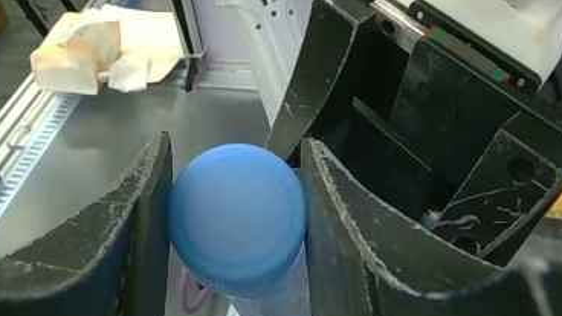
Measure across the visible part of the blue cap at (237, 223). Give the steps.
Physical span ≈ 3.4 cm
Edge pixels: (237, 144), (237, 295)
Span in pixels = 295 - 144 = 151 px
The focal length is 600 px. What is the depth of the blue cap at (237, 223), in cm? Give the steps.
Distance = focal length · physical span / span in pixels = 600 · 3.4 / 151 = 13.5 cm
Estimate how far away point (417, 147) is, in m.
0.207
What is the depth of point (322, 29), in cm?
20.9
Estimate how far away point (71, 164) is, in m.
0.837
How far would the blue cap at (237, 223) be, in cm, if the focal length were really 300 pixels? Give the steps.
Distance = focal length · physical span / span in pixels = 300 · 3.4 / 151 = 6.8 cm
